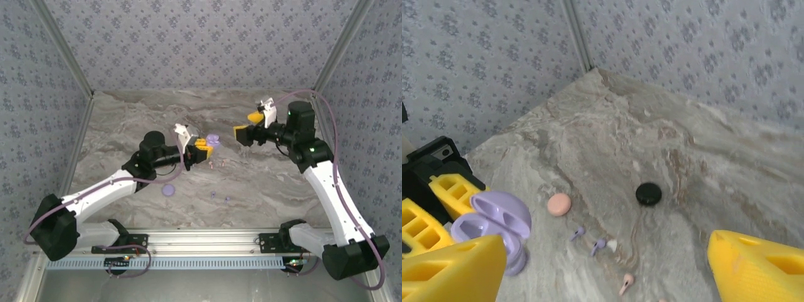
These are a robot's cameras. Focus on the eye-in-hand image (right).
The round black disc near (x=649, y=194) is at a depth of 45.9 cm.
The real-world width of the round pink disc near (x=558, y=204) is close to 5.0 cm.
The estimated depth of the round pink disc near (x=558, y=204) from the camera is 49.2 cm.
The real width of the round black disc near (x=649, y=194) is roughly 4.8 cm.
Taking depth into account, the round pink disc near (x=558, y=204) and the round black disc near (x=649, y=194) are 18.2 cm apart.
